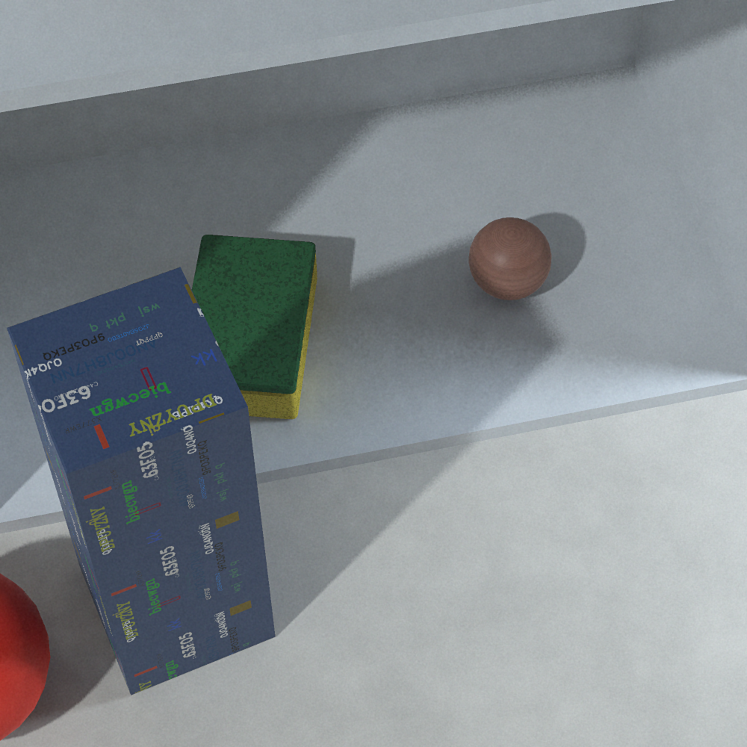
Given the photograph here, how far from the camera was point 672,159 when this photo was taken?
0.996m

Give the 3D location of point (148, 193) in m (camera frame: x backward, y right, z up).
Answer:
(-0.985, -0.123, 0.099)

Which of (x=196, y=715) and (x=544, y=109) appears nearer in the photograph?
(x=196, y=715)

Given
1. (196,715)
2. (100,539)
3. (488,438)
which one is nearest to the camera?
(100,539)

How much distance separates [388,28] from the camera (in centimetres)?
65.1

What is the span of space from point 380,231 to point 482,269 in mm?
77

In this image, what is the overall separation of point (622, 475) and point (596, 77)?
25.8 cm

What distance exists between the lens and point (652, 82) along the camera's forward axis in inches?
39.69

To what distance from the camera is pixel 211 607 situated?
2.614ft

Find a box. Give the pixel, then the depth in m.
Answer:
[152, 474], 0.689 m

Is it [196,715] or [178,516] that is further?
[196,715]

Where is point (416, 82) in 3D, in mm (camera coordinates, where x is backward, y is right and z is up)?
(-1007, 24, 163)

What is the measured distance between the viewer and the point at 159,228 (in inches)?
38.24

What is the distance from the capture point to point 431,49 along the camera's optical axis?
988 mm

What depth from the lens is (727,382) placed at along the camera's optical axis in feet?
2.999

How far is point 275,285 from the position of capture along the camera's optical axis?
0.912m

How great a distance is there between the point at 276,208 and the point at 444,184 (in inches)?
3.69

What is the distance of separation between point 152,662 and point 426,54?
37.6 cm
